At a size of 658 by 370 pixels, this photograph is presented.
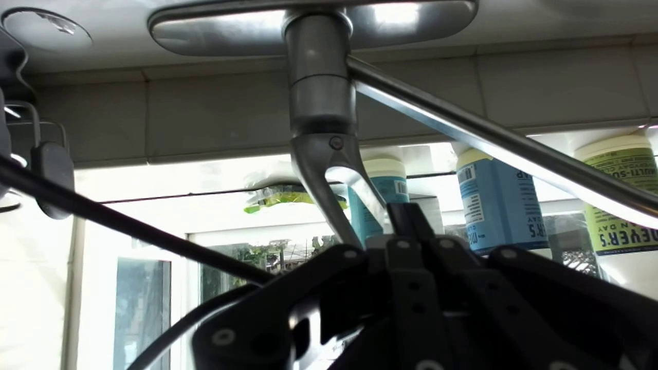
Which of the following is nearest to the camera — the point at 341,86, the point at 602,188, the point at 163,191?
the point at 602,188

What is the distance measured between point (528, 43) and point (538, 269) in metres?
0.303

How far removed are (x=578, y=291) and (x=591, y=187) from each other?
0.469 feet

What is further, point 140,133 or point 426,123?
point 140,133

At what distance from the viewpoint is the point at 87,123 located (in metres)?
0.337

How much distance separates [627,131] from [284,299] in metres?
0.396

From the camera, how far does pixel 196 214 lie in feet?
1.736

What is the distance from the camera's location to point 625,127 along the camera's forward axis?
348 mm

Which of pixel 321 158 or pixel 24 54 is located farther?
pixel 24 54

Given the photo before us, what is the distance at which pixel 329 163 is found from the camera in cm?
24.0

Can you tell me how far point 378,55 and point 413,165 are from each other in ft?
0.388

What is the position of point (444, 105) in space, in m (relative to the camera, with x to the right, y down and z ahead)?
(0.073, -0.053, 0.246)

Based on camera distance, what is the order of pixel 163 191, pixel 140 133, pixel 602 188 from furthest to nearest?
pixel 163 191, pixel 140 133, pixel 602 188

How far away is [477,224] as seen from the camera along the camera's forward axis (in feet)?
1.128

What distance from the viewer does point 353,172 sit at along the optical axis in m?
0.243

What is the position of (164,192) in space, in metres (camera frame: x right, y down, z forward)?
(-0.184, 0.007, 0.414)

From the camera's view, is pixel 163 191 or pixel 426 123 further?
pixel 163 191

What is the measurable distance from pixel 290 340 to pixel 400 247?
0.051m

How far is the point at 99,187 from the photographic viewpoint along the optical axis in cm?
38.4

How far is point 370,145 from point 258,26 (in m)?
0.133

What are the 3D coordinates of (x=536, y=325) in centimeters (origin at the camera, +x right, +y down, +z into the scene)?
(4.4, 3.0, 8.2)

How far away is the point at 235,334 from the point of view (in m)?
0.086

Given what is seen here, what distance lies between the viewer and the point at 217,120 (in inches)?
13.27
